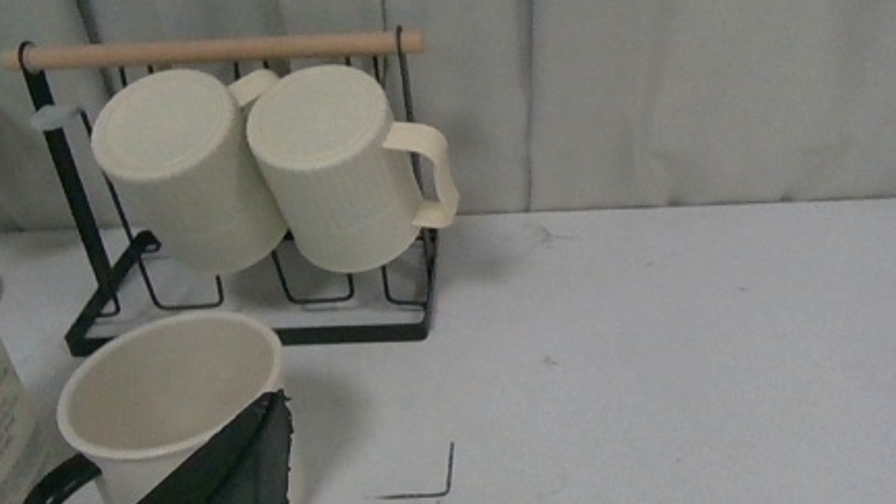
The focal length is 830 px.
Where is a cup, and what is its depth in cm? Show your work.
Location: (169, 137)
Edges: (137, 83), (250, 264)
Size in the image = √((250 - 137)² + (264 - 83)²) = 213 px
Real size ≈ 11.6 cm
Distance = focal length × real size / size in the image = 830 × 11.6 / 213 = 45.2 cm
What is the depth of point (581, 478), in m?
0.420
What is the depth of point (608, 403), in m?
0.465
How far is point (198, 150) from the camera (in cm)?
41.1
